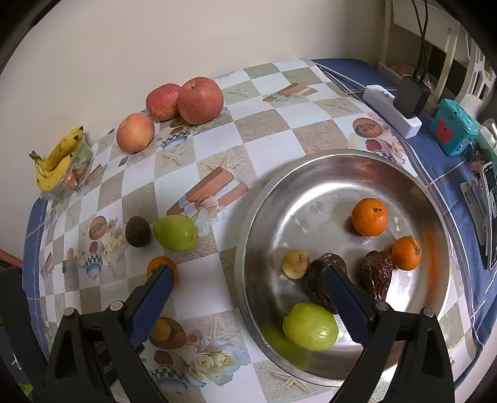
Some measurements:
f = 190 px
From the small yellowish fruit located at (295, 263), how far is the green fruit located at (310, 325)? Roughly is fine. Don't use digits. six centimetres
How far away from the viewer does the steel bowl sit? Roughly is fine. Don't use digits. nineteen centimetres
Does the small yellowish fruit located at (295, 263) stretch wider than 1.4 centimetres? yes
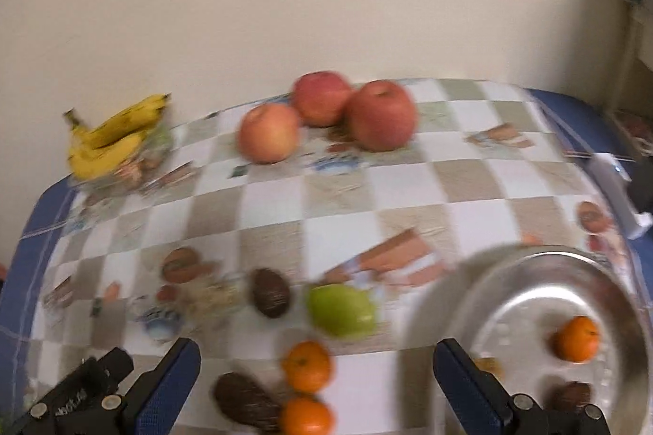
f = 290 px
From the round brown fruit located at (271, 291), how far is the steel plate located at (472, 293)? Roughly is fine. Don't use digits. fifteen centimetres
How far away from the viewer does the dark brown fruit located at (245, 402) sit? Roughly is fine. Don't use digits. eighteen centimetres
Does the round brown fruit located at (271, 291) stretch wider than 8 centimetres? no
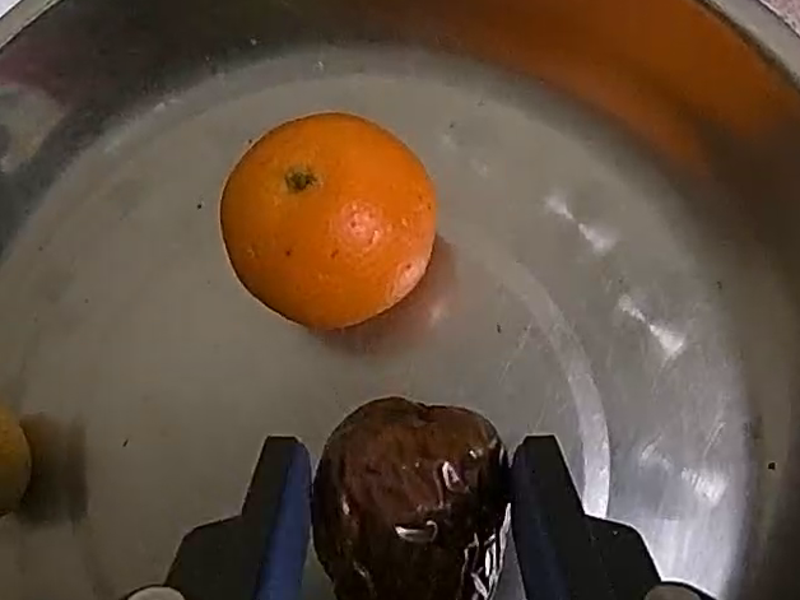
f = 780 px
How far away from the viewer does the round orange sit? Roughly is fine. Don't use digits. thirteen centimetres
